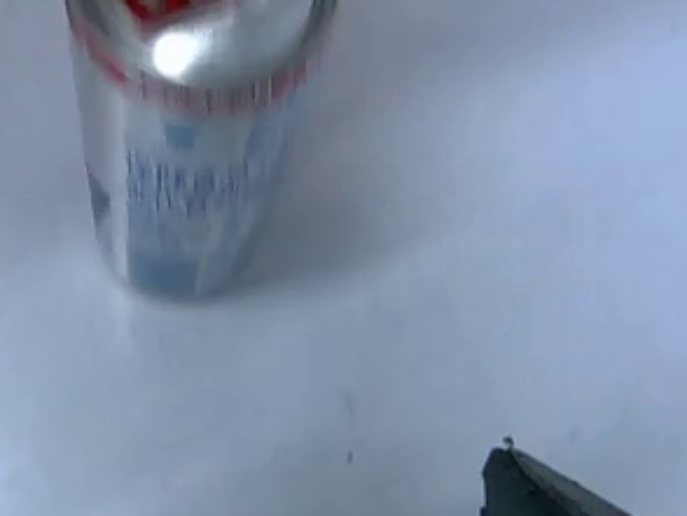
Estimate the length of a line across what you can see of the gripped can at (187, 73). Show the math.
Physical span ≈ 4.7 cm
Endpoints: (75, 73), (311, 73)
Span in the image = 311 - 75 = 236 px
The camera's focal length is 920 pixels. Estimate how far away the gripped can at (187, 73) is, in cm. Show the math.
Distance = focal length × physical span / span in the image = 920 × 4.7 / 236 = 18.3 cm
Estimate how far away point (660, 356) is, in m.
0.310
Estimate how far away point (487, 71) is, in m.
0.325
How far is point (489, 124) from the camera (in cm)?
32.1
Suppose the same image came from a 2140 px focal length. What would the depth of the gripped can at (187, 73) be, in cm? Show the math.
Distance = focal length × physical span / span in the image = 2140 × 4.7 / 236 = 42.6 cm
